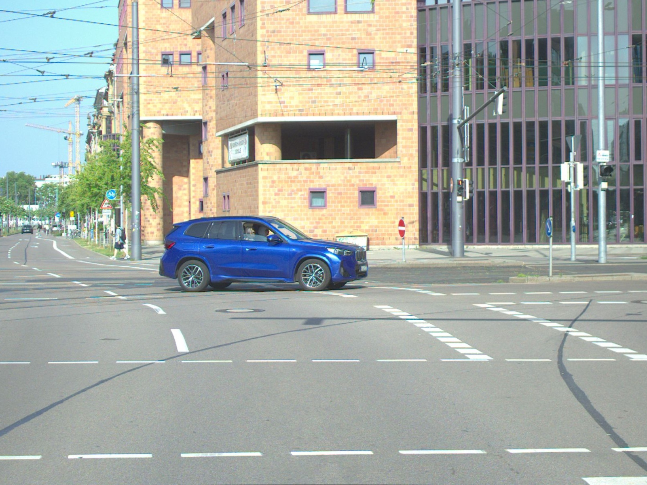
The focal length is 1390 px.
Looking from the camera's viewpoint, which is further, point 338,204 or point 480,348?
point 338,204

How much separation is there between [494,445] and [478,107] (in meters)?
50.0

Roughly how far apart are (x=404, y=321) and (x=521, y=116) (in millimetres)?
45833

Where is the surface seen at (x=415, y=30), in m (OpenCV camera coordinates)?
(4.42, -10.13, 66.75)

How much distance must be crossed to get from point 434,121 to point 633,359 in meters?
52.4

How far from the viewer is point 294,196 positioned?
67.2 meters

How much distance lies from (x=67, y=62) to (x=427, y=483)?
27.0 m

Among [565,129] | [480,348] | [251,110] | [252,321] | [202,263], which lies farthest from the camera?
[251,110]

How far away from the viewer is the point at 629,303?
24.5 m

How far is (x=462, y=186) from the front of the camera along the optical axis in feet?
218

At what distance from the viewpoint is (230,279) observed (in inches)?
1162

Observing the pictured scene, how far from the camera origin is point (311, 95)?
67078 mm

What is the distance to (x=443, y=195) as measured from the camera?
220 feet

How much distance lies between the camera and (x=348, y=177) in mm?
67067

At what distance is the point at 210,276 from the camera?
1174 inches

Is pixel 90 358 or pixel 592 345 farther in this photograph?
pixel 592 345

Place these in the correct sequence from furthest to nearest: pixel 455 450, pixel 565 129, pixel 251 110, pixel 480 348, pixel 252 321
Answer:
pixel 251 110 > pixel 565 129 > pixel 252 321 > pixel 480 348 > pixel 455 450

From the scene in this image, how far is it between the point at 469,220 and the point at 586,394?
153 ft

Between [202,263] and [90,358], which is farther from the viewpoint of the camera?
[202,263]

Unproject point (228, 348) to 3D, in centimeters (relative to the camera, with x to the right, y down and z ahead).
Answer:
(-114, 126, 1653)

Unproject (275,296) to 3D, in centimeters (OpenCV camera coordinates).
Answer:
(-91, 103, 2650)

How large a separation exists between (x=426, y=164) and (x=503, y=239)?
5.18 metres

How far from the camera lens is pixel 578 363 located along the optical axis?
49.7 feet
